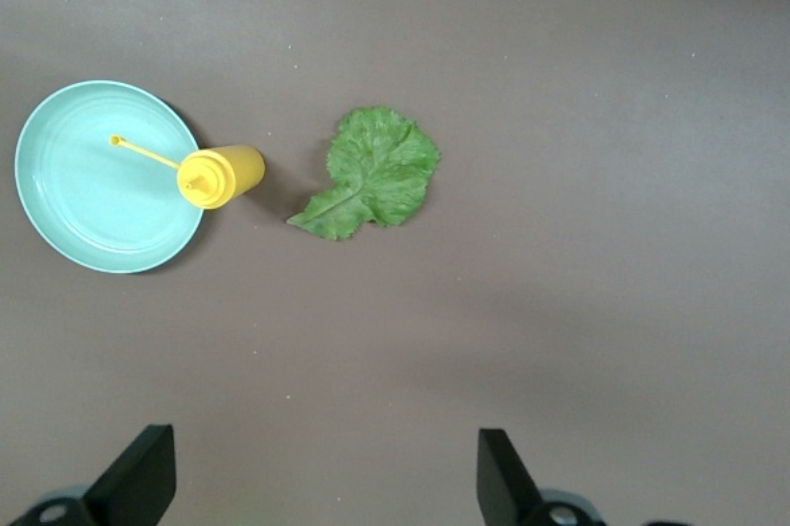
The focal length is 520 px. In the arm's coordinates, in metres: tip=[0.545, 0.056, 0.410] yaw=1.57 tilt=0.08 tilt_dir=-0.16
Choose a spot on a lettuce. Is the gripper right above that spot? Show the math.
Lettuce: pixel (372, 174)
Where the gripper would land: (356, 231)
Gap right in the image: about 0.019 m
Gap up in the image: about 0.062 m
Image right, in the arm's axes = (cos(yaw), sin(yaw)) = (cos(1.57), sin(1.57)) = (0.001, 1.000)
Image up, in the arm's axes = (-sin(yaw), cos(yaw)) = (-1.000, 0.001)
Move = gap right * image right + gap up * image up = 0.019 * (0.001, 1.000) + 0.062 * (-1.000, 0.001) = (-0.062, 0.019) m
Goal = tip + move = (0.545, 0.056) + (-0.062, 0.019) = (0.483, 0.075) m
Length of the move = sqrt((-0.062)^2 + 0.019^2) = 0.065 m
Lined up (within 0.02 m)? 0.065 >= 0.02, so no
